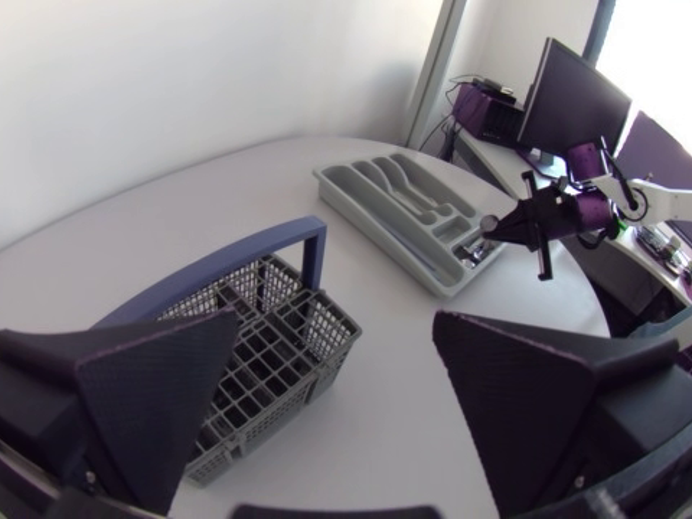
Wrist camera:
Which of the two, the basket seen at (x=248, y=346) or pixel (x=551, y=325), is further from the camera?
pixel (x=551, y=325)
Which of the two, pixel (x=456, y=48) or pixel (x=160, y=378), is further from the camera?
pixel (x=456, y=48)
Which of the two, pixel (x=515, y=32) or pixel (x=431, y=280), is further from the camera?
pixel (x=515, y=32)
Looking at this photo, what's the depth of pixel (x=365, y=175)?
72.9 centimetres
